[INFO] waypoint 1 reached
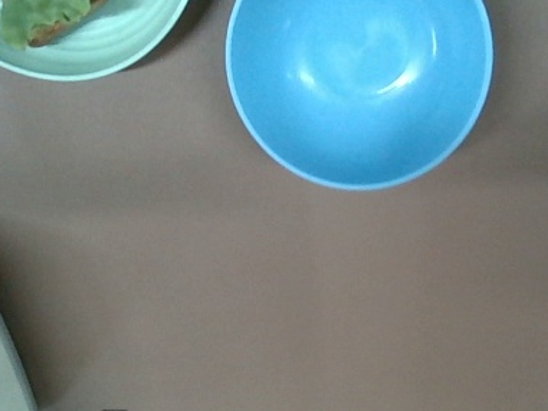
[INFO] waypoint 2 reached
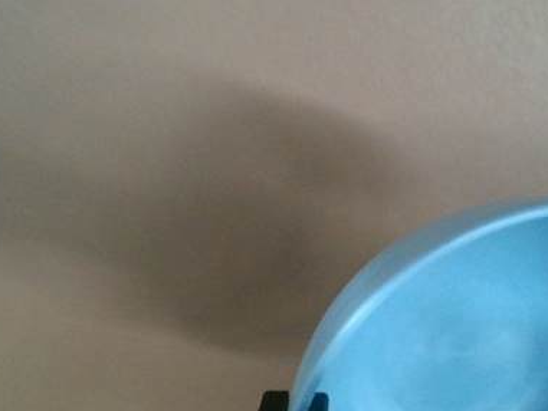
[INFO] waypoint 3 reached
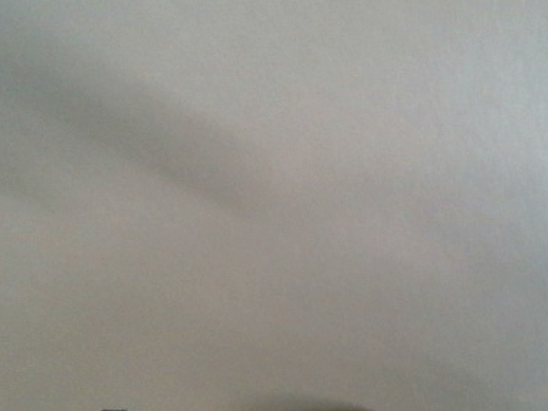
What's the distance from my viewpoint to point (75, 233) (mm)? It's about 328 mm away.
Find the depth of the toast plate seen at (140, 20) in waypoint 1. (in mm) 348 mm.
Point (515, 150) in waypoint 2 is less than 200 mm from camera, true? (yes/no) no
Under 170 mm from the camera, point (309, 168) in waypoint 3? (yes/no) no
